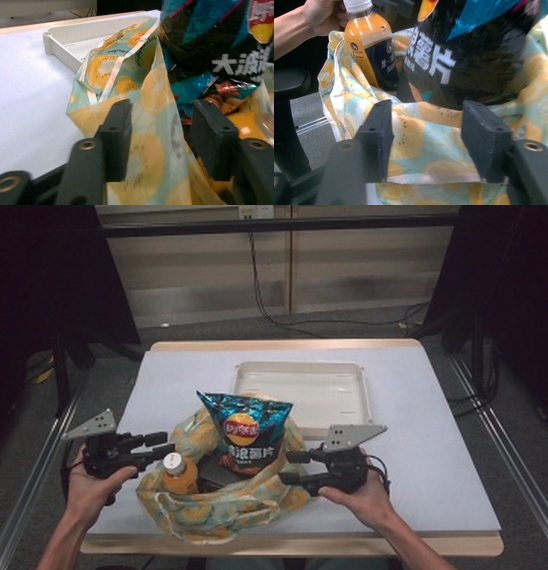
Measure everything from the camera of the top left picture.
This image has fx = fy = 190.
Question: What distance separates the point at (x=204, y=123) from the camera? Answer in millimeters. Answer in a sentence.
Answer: The distance between the lens and the point at (x=204, y=123) is 83 mm.

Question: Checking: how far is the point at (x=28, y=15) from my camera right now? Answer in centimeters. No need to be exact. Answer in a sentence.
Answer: The z-distance from the camera to the point at (x=28, y=15) is 147 cm.

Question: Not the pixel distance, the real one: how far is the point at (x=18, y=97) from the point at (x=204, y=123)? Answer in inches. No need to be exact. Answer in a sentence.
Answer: The segment joining the point at (x=18, y=97) and the point at (x=204, y=123) has a length of 10 in.

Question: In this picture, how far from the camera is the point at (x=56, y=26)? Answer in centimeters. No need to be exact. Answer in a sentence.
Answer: The point at (x=56, y=26) is at a depth of 35 cm.

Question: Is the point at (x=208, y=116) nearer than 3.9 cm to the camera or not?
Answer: No.

